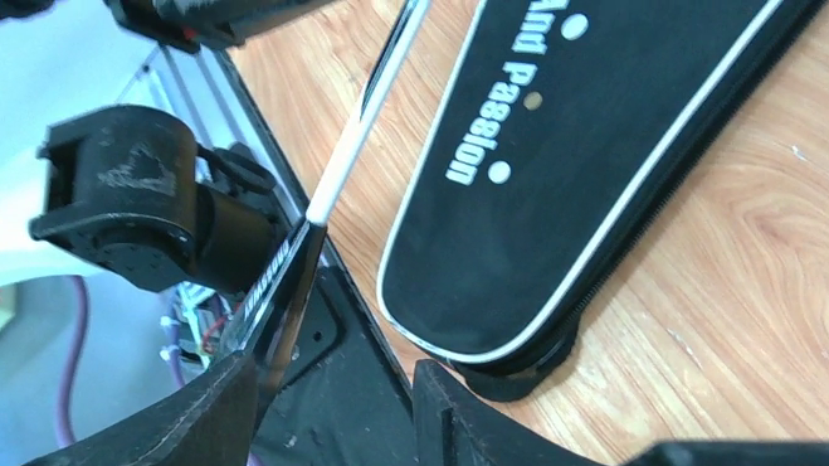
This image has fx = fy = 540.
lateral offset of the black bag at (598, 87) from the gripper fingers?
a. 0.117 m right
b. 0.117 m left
a. 0.117 m right
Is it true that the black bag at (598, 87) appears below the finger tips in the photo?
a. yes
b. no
b. no
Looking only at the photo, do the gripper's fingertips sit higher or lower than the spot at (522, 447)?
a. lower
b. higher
b. higher
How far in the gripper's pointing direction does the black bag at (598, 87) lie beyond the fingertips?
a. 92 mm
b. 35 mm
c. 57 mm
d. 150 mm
d. 150 mm
